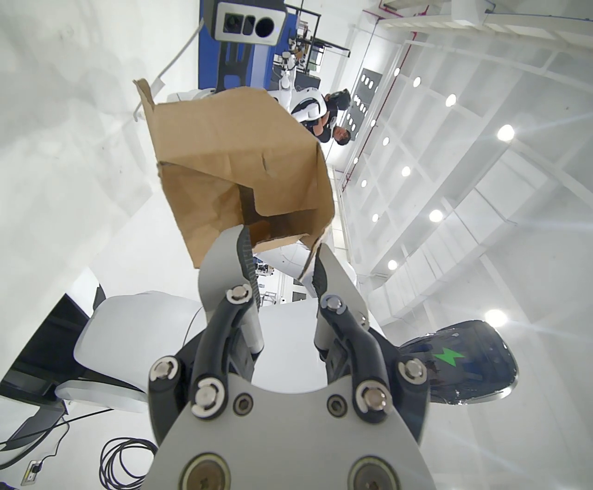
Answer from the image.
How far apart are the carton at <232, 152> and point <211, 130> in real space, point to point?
2.8 cm or so.
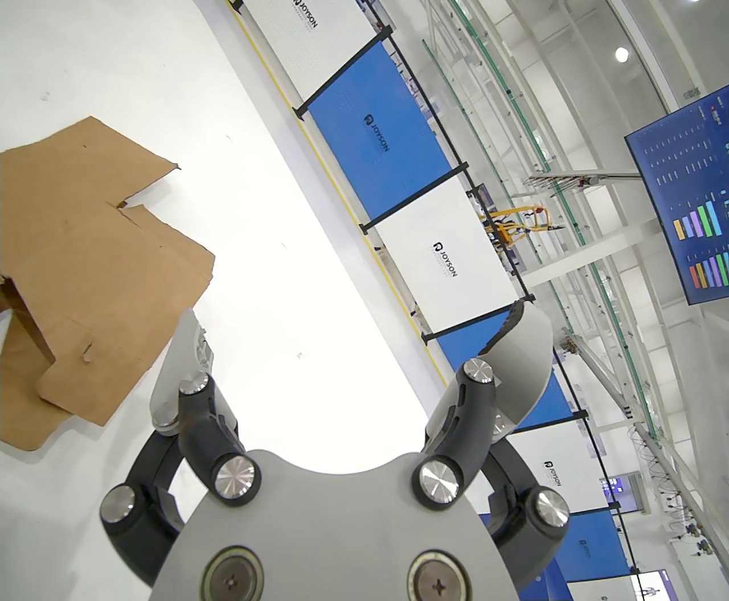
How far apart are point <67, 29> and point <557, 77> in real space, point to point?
511.2 cm or so.
